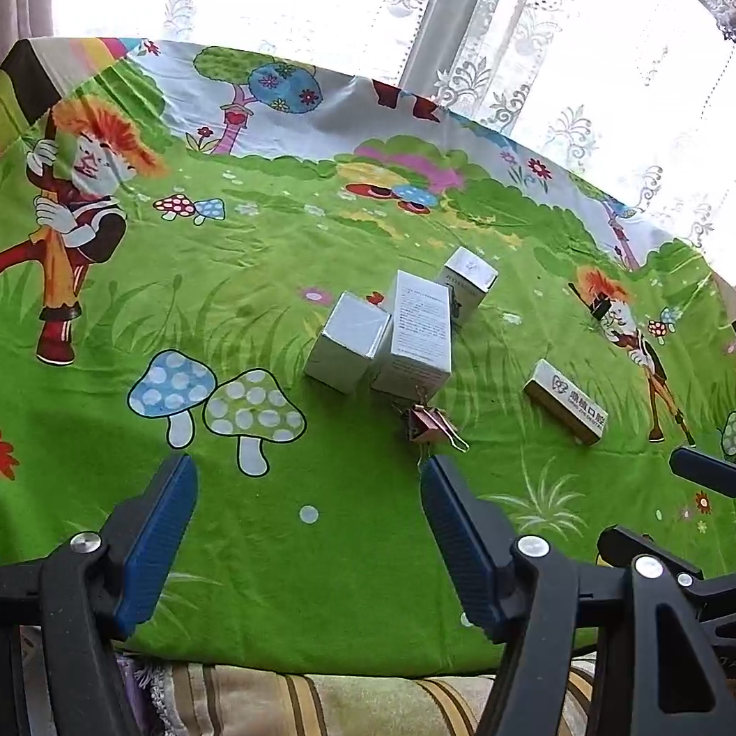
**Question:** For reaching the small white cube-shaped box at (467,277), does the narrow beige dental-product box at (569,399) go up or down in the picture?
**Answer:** Up.

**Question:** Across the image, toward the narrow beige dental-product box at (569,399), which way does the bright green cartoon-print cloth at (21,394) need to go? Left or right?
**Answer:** Right.

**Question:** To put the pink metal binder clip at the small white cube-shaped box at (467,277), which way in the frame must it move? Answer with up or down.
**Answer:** Up.

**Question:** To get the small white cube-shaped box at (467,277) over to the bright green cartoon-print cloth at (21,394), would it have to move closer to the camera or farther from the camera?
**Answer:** Closer.

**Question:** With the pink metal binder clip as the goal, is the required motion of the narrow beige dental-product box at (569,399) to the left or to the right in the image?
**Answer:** Left.

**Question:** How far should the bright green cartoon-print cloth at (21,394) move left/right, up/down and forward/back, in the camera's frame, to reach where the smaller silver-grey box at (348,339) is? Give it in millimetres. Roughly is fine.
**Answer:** Right 189 mm, up 32 mm, forward 33 mm.

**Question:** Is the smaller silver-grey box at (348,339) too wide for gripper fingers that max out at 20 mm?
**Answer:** Yes.

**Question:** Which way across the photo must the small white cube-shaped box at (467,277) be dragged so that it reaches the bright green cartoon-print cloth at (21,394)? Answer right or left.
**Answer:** Left.

